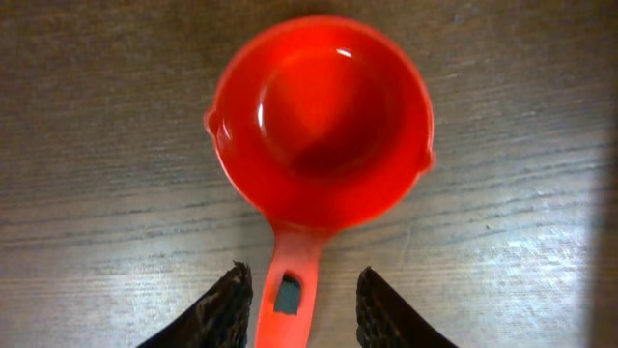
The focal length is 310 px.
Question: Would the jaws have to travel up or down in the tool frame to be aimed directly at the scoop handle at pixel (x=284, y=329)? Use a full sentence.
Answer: In the gripper frame, the vertical direction toward the scoop handle at pixel (x=284, y=329) is down.

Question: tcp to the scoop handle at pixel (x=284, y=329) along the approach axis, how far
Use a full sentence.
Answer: Counting only the direction the gripper points, the scoop handle at pixel (x=284, y=329) is ahead of the jaw tips by 0.5 inches.

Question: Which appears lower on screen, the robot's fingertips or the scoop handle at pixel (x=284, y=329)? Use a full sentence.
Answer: In the photo, the scoop handle at pixel (x=284, y=329) appears lower than the robot's fingertips.

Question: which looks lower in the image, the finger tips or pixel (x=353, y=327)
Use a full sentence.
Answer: In the image, pixel (x=353, y=327) appears lower than the finger tips.

